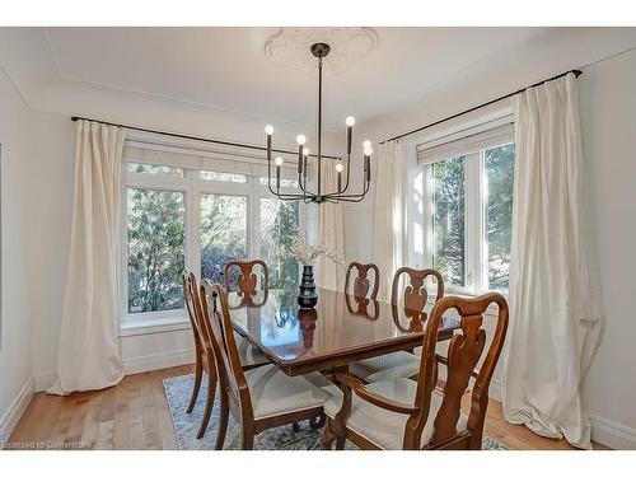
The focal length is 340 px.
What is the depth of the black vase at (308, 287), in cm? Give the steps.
Edges: (307, 264), (307, 309)
Real size ≈ 29.2 cm
Size in the image = 309 − 264 = 45 px
Depth = focal length × real size / size in the image = 340 × 29.2 / 45 = 220.6 cm
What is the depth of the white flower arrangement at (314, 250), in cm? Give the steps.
Edges: (292, 238), (345, 265)
Real size ≈ 39.4 cm
Size in the image = √((345 − 292)² + (265 − 238)²) = 59 px
Depth = focal length × real size / size in the image = 340 × 39.4 / 59 = 227.1 cm
